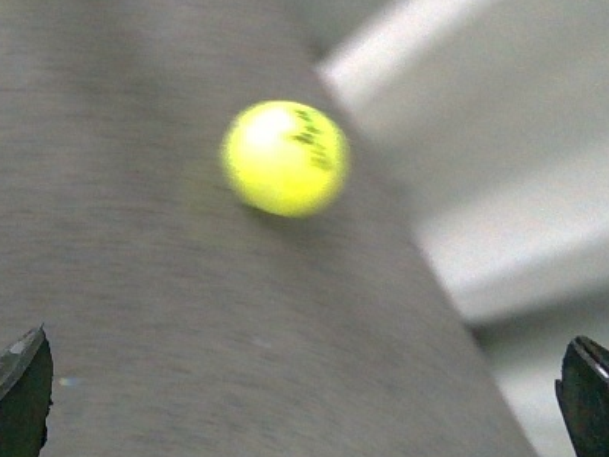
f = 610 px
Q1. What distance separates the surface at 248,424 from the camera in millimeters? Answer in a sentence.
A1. The surface at 248,424 sits 329 mm from the camera.

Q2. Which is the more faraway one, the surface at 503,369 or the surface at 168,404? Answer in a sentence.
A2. Between the surface at 503,369 and the surface at 168,404, the object deeper in the scene is the surface at 503,369.

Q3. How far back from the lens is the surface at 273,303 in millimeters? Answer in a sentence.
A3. The surface at 273,303 has a depth from the camera of 371 mm.

